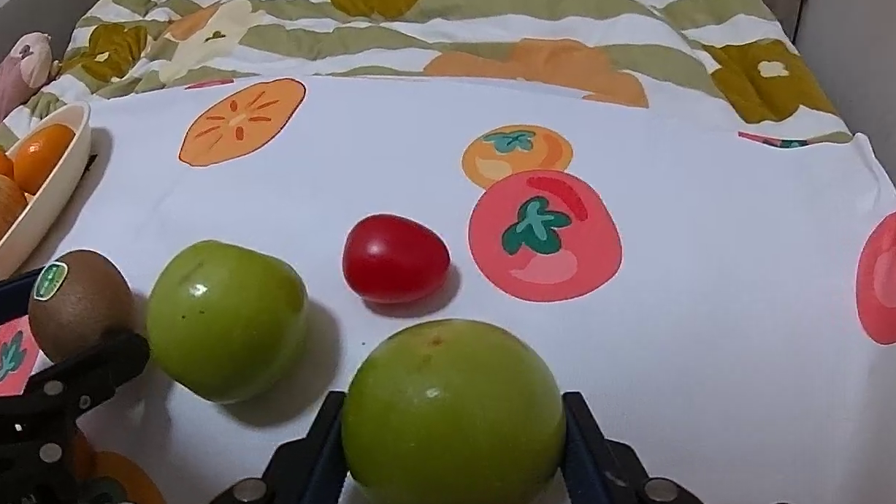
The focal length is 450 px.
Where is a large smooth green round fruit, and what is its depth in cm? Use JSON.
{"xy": [450, 410], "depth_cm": 8.8}
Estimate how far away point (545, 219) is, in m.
0.169
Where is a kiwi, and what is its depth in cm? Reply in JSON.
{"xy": [82, 299], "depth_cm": 12.3}
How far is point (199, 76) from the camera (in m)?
0.669
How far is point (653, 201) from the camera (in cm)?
16.9
